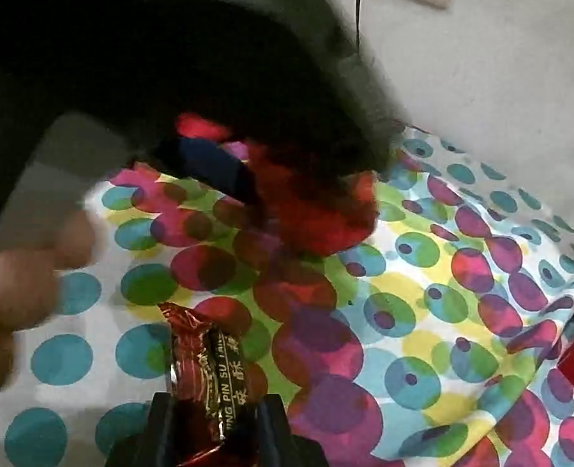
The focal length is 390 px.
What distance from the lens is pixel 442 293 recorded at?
0.18 meters

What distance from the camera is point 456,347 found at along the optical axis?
0.519 ft

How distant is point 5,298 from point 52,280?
0.01m

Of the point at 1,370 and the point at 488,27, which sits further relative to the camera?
the point at 488,27

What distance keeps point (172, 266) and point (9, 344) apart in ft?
0.35

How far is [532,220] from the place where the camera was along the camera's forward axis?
26.1cm

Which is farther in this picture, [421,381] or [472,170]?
[472,170]

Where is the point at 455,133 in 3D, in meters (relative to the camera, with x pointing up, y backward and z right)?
(0.088, -0.304, 0.143)

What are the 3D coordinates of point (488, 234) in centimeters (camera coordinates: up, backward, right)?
(0.4, -22.9, 13.0)

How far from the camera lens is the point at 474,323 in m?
0.17

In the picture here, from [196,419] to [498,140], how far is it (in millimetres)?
305

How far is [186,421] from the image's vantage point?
100 millimetres

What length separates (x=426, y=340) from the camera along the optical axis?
0.16 m

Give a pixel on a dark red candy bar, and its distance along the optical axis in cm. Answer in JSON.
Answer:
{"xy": [211, 377], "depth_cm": 10.8}

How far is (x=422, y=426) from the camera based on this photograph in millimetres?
126

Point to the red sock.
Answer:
(322,203)

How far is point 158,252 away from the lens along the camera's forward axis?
0.574 feet

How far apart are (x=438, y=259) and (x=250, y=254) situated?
0.325 ft

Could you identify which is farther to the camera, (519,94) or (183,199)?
(519,94)
